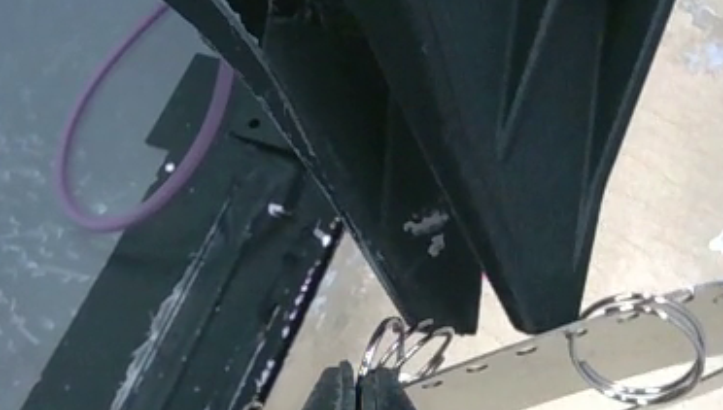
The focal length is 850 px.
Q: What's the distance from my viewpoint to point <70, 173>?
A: 48.1 cm or so.
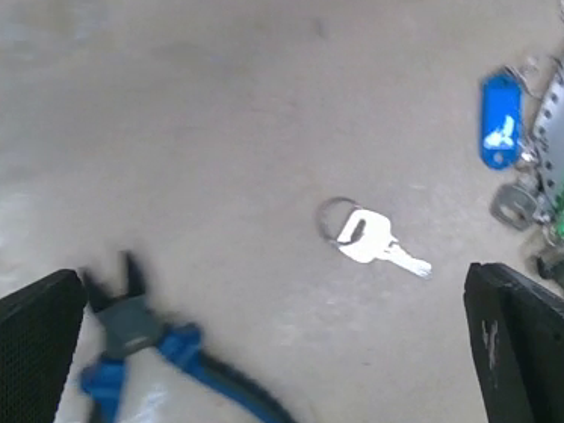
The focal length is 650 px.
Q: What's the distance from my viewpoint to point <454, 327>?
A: 34.1 cm or so.
